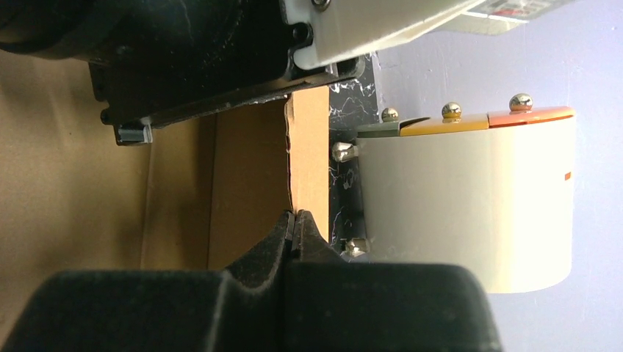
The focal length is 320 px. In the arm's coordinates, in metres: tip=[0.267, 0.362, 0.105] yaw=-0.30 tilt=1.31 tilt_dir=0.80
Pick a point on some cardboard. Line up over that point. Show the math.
Cardboard: pixel (170, 204)
Going straight down, the gripper lands at: (185, 220)
Error right in the image ≈ -0.010 m
Error up in the image ≈ 0.008 m
Image right, in the arm's axes = (cos(yaw), sin(yaw)) = (cos(-0.30), sin(-0.30)) = (0.955, -0.296)
Image up, in the arm's axes = (-sin(yaw), cos(yaw)) = (0.296, 0.955)
Move = error right × image right + error up × image up = -0.010 × (0.955, -0.296) + 0.008 × (0.296, 0.955) = (-0.007, 0.011) m
New position = tip + move = (0.267, 0.362) + (-0.007, 0.011) = (0.260, 0.373) m
Distance to move = √((-0.007)² + 0.011²) = 0.013 m
Lined up already (within 0.02 m)? 0.013 < 0.02, so yes
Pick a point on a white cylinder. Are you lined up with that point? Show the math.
White cylinder: pixel (468, 191)
Going straight down, the gripper lands at: (185, 220)
Error right in the image ≈ 0.204 m
Error up in the image ≈ 0.028 m
Image right, in the arm's axes = (cos(yaw), sin(yaw)) = (cos(-0.30), sin(-0.30)) = (0.955, -0.296)
Image up, in the arm's axes = (-sin(yaw), cos(yaw)) = (0.296, 0.955)
Move = error right × image right + error up × image up = 0.204 × (0.955, -0.296) + 0.028 × (0.296, 0.955) = (0.203, -0.034) m
New position = tip + move = (0.267, 0.362) + (0.203, -0.034) = (0.470, 0.328) m
Distance to move = √(0.203² + (-0.034)²) = 0.206 m
Lined up (within 0.02 m)? 0.206 ≥ 0.02, so no
